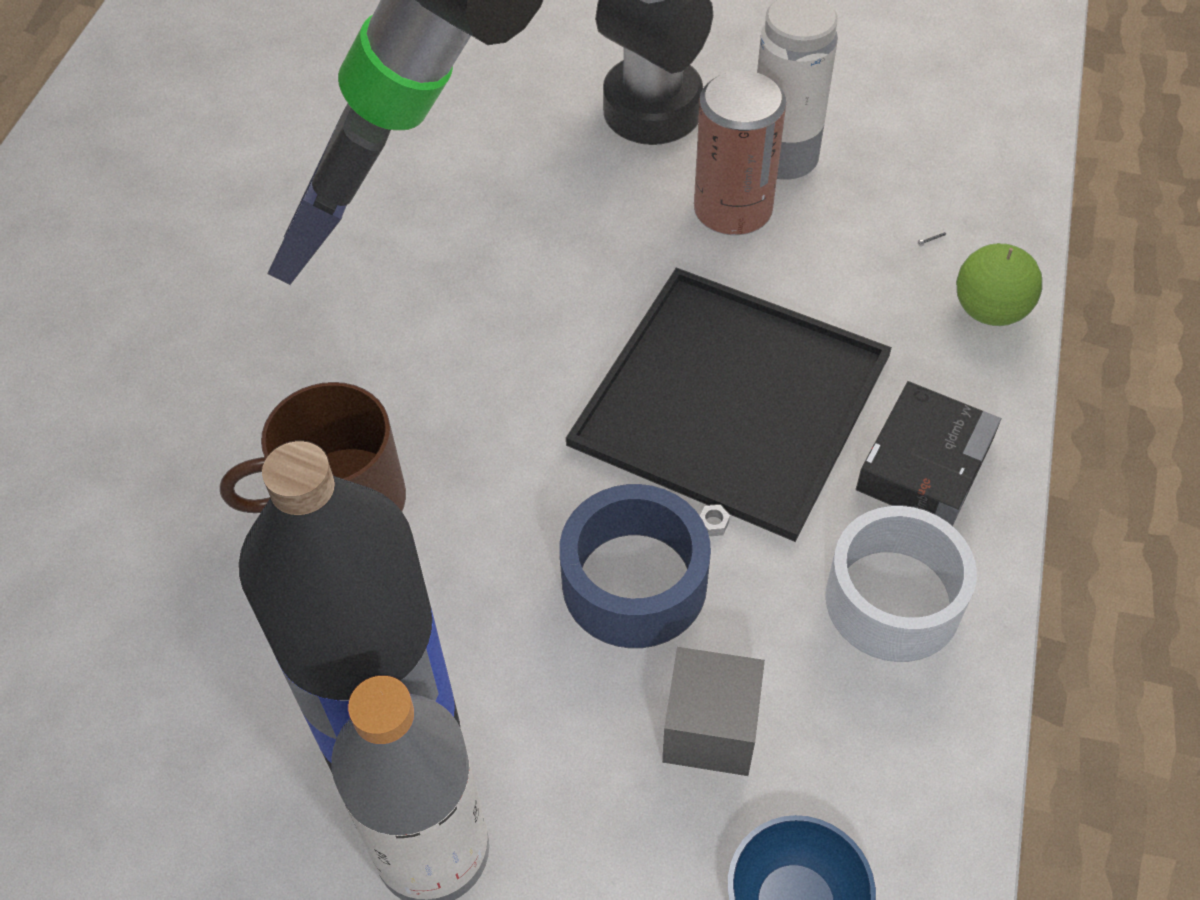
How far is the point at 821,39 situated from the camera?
3.376 ft

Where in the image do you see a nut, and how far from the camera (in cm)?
(718, 514), 95.5 cm

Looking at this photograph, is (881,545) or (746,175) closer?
(881,545)

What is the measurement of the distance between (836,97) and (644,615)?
1.880 ft

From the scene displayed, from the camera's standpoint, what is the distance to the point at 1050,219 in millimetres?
1118

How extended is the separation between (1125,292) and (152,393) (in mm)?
1383

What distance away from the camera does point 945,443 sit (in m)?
0.96

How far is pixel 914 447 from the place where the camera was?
3.135 ft

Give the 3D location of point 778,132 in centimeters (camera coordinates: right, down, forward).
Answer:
(13.7, -24.3, 103.6)

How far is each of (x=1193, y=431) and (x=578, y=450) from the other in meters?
1.09

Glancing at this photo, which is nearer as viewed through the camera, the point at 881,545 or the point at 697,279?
the point at 881,545

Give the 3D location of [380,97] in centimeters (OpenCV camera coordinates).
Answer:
(-12.3, -19.8, 75.7)

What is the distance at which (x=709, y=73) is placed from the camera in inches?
48.34

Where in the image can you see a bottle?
(411, 791)

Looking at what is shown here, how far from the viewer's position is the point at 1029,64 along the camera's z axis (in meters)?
1.23

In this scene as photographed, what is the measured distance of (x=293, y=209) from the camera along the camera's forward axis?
3.737 feet

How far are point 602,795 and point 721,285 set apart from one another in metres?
0.42

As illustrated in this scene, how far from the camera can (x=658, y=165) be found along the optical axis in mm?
1162

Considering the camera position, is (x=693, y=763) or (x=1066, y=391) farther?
(x=1066, y=391)
